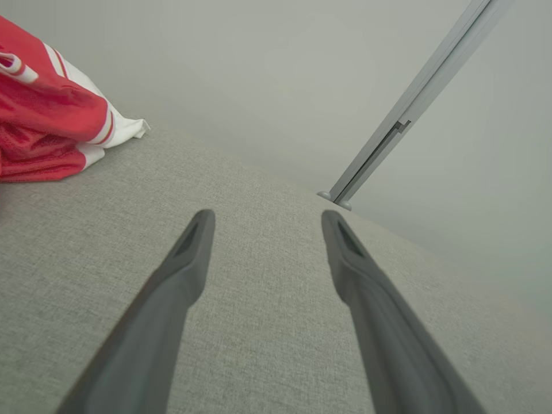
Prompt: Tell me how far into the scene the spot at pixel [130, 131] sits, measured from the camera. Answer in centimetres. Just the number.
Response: 32.1

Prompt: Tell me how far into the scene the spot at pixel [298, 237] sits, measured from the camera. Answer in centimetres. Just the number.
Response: 33.7

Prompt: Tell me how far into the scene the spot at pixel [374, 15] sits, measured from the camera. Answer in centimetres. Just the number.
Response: 54.7

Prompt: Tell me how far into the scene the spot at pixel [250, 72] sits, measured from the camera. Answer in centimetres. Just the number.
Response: 63.0

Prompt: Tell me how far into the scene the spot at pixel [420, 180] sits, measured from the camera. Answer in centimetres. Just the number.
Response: 74.0

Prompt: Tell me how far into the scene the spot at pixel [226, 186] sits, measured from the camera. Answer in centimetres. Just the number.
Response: 35.5

